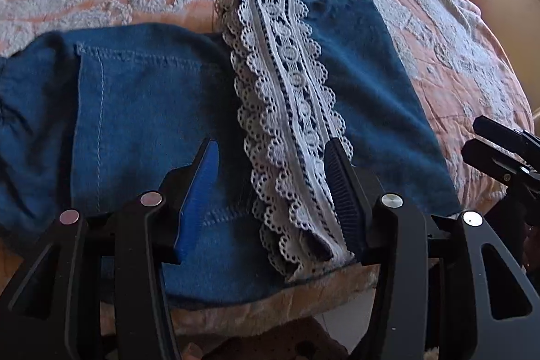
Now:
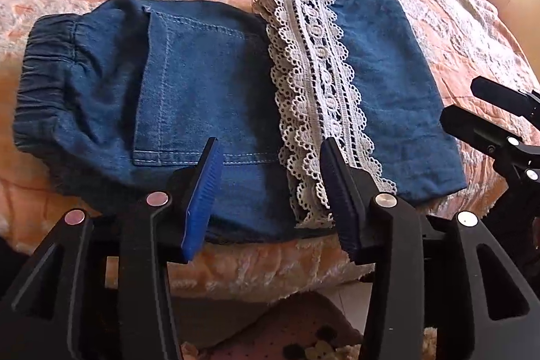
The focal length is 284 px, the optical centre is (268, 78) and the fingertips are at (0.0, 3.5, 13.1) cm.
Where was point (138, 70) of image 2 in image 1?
[69, 133]
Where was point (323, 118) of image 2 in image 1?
[304, 160]
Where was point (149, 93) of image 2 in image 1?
[83, 162]
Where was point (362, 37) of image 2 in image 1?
[342, 53]
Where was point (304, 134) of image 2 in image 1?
[285, 182]
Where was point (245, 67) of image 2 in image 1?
[203, 107]
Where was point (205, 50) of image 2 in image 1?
[152, 92]
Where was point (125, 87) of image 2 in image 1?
[57, 153]
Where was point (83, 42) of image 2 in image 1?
[8, 98]
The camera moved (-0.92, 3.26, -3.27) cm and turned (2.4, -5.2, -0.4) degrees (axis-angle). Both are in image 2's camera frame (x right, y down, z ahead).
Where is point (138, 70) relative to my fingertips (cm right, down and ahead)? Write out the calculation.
Same point in image 1: (69, 133)
Lens distortion: too large to triangulate
Depth by eye ≈ 14.3 cm
Right of the camera ≈ -7.0 cm
Down from the camera ≈ -0.4 cm
Offset = (right, down, depth) - fingertips = (-7.0, -0.4, 14.3) - (0.0, 3.5, 13.1) = (-7.0, -3.9, 1.2) cm
Between the fingers? no
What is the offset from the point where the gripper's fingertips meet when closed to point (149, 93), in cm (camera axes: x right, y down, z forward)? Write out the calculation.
Same point in image 1: (83, 162)
Lens distortion: too large to triangulate
Depth by eye ≈ 14.0 cm
Right of the camera ≈ -6.2 cm
Down from the camera ≈ 0.8 cm
Offset = (right, down, depth) - fingertips = (-6.2, 0.8, 14.0) - (0.0, 3.5, 13.1) = (-6.2, -2.7, 0.9) cm
Between the fingers? no
